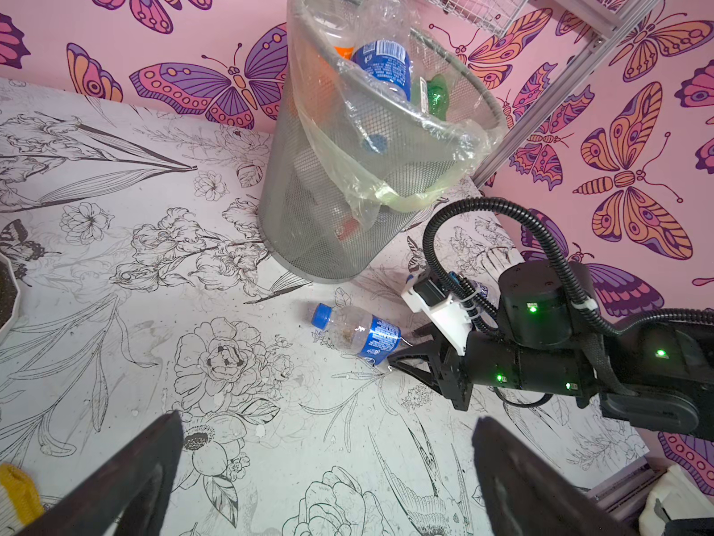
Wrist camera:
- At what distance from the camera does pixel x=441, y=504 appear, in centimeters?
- 38.6 cm
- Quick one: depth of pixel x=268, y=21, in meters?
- 0.485 m
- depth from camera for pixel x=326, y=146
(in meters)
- 0.294 m
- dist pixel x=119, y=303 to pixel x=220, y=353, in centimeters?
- 12.9 cm
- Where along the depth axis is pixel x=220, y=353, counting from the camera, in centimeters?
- 35.4 cm
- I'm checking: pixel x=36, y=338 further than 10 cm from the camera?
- yes
